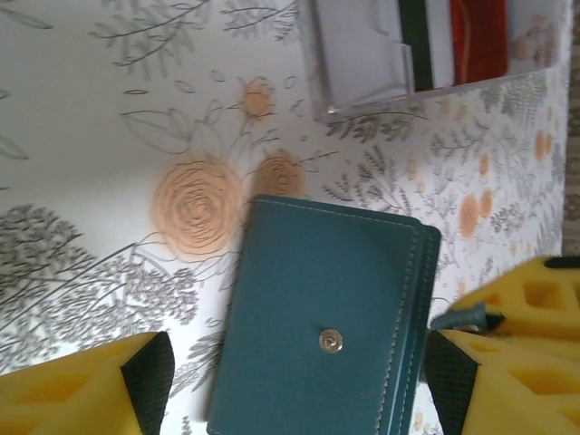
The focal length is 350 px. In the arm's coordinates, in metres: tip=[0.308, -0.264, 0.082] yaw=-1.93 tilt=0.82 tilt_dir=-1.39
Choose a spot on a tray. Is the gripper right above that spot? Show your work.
Tray: at (362, 82)
Spot straight below the gripper: (187, 296)
Error right in the image ≈ 0.081 m
Error up in the image ≈ 0.094 m
Image right, in the arm's axes = (cos(yaw), sin(yaw)) = (cos(-1.93), sin(-1.93)) = (-0.352, -0.936)
Image up, in the arm's axes = (-sin(yaw), cos(yaw)) = (0.936, -0.352)
Move = error right × image right + error up × image up = 0.081 × (-0.352, -0.936) + 0.094 × (0.936, -0.352) = (0.059, -0.109) m
Goal = tip + move = (0.308, -0.264) + (0.059, -0.109) = (0.367, -0.373) m
Length of the move = √(0.059² + (-0.109)²) = 0.124 m
Lined up (within 0.02 m)? 0.124 ≥ 0.02, so no
